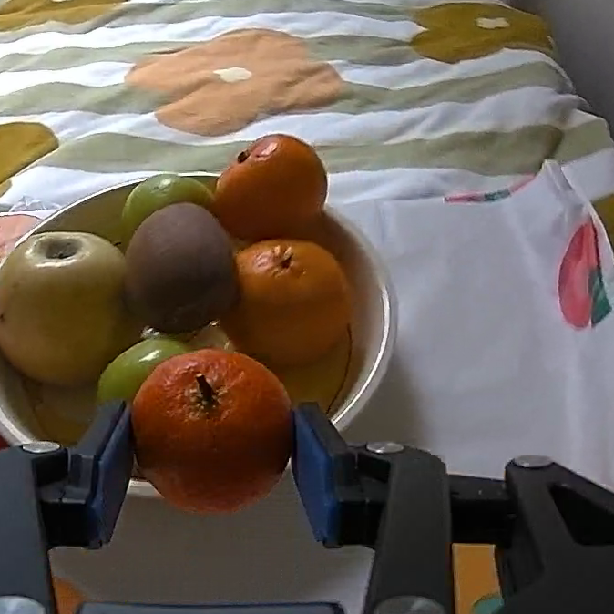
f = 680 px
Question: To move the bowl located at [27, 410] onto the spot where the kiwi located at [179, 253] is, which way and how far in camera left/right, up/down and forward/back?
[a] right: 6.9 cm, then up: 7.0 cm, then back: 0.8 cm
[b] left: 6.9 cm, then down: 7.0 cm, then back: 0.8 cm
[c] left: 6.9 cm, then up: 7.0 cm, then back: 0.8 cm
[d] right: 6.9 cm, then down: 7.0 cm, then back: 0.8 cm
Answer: a

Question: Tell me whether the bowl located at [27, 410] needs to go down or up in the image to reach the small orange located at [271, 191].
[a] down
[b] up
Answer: b

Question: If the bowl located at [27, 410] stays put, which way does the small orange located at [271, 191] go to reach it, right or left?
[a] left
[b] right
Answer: a

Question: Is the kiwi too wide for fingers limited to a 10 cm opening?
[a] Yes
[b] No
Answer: b

